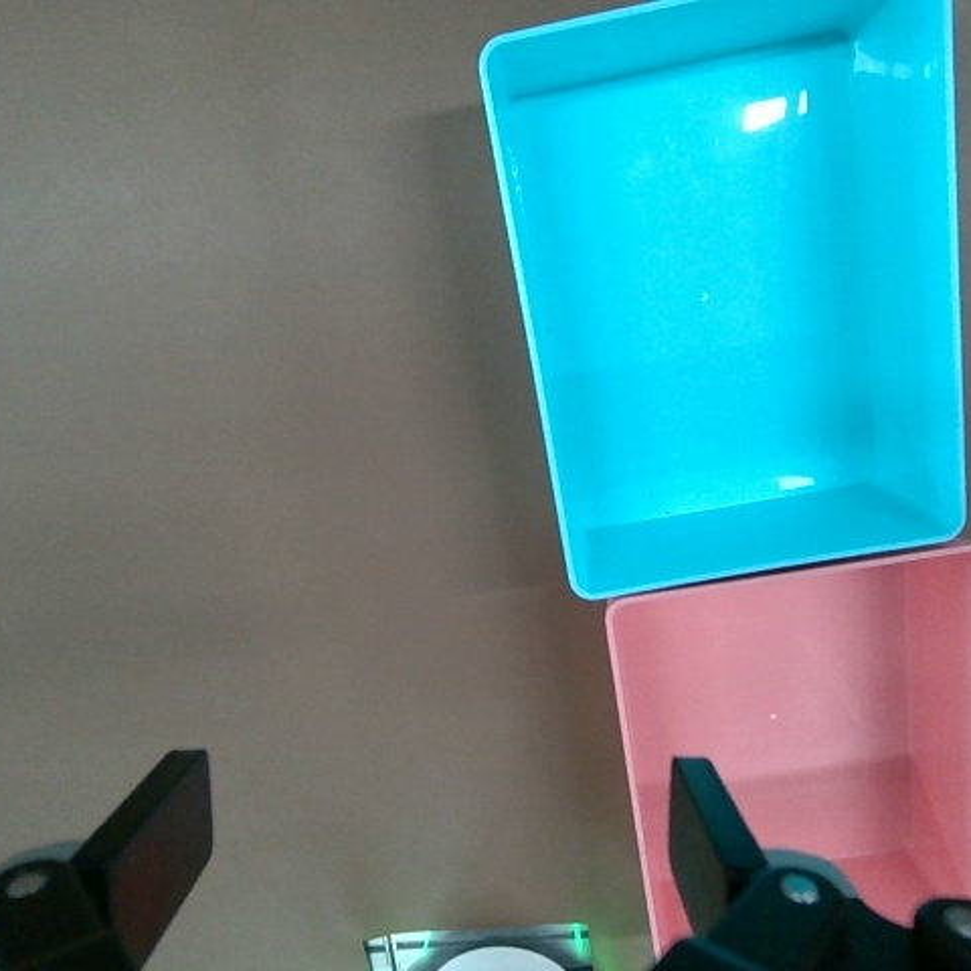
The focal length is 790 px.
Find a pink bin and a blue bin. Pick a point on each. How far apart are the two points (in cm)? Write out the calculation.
Pink bin: pixel (832, 686), depth ≈ 60.5 cm
Blue bin: pixel (729, 170), depth ≈ 51.0 cm
Offset in the image plane ≈ 37.8 cm
Depth offset = 60.5 - 51.0 = 9.5 cm
Total distance = √(offset in the image plane² + depth offset²) = √(37.8² + 9.5²) = 39.0 cm
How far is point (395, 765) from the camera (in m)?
0.635
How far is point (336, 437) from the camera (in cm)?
56.4
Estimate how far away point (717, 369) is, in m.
0.545
